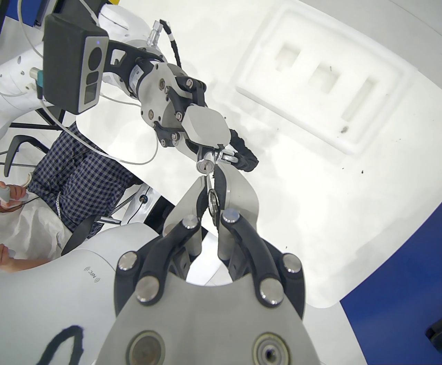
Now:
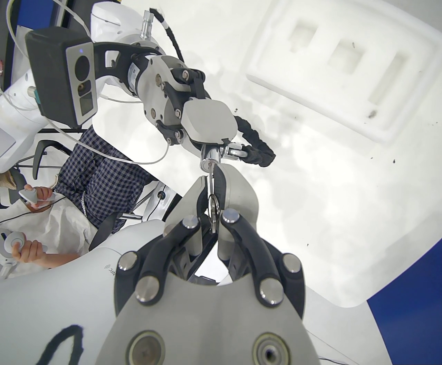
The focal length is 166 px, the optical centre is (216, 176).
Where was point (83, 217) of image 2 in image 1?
[57, 219]
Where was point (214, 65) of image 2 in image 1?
[208, 76]
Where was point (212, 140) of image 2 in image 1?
[210, 144]
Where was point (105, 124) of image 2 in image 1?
[90, 123]
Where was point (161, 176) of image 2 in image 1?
[147, 179]
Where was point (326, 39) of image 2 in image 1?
[308, 62]
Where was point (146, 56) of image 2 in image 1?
[151, 61]
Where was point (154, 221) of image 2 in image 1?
[137, 224]
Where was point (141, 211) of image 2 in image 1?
[120, 216]
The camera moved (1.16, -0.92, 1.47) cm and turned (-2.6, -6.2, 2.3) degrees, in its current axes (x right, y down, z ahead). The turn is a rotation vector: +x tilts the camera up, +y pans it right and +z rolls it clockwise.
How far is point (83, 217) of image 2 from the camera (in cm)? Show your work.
Match in image 1: (57, 219)
Lens distortion: too large to triangulate
Depth by eye ≈ 72.3 cm
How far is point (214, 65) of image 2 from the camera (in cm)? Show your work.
Match in image 1: (208, 76)
Lens distortion: small
Corrected for the turn = (208, 76) rotated by (2.6, 6.2, -2.3) degrees = (222, 66)
Parallax in x = 222 - 214 = 8 px, too small to triangulate
Depth by eye ≈ 39.2 cm
